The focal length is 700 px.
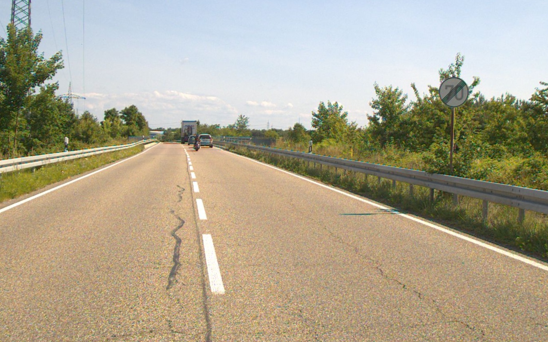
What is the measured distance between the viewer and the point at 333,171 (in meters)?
23.8

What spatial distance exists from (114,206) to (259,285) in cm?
811

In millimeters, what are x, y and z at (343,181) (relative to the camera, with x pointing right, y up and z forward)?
(2054, -287, 20788)

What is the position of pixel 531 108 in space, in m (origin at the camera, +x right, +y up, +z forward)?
(9.66, 2.24, 26.10)

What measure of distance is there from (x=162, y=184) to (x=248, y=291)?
14870mm

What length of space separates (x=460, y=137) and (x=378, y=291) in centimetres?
2851

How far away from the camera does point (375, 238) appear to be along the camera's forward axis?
34.4 ft

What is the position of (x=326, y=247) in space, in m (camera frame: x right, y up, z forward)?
(0.72, -1.00, 9.63)

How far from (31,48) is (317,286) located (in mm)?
38191

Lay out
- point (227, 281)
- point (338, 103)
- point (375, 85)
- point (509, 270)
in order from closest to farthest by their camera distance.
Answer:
point (227, 281), point (509, 270), point (375, 85), point (338, 103)

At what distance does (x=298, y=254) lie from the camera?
8917 millimetres

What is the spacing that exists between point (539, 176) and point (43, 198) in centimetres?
1170

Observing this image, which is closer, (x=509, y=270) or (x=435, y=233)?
(x=509, y=270)

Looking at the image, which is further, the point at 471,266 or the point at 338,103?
the point at 338,103

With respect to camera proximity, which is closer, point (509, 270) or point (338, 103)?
point (509, 270)

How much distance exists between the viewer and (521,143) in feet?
84.8

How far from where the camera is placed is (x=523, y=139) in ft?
83.1

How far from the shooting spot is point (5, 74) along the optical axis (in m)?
40.9

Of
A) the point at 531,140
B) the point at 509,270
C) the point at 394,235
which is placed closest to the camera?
the point at 509,270

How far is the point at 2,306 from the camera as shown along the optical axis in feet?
20.2

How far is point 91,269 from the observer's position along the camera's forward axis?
783 centimetres

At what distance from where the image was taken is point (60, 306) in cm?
605

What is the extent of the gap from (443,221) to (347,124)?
4715cm
